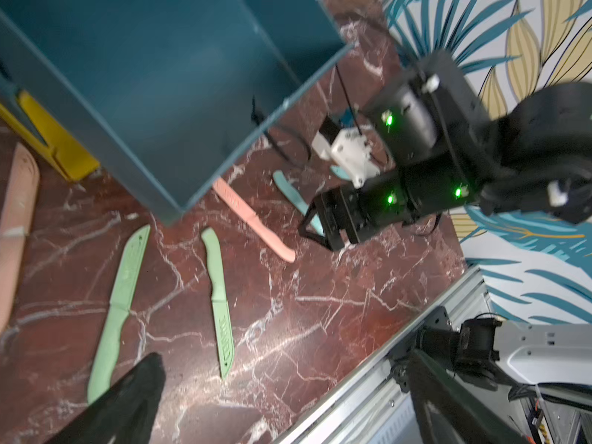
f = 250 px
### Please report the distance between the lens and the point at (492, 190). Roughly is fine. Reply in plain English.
Roughly 19 centimeters from the viewpoint.

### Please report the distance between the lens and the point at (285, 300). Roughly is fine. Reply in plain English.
Roughly 36 centimeters from the viewpoint.

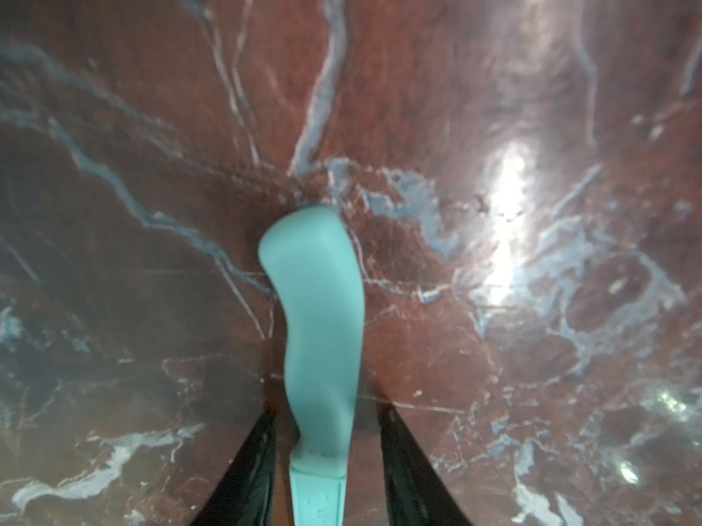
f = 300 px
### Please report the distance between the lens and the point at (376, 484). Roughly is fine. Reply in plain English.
Roughly 12 centimeters from the viewpoint.

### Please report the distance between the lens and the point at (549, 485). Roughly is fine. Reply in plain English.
Roughly 12 centimeters from the viewpoint.

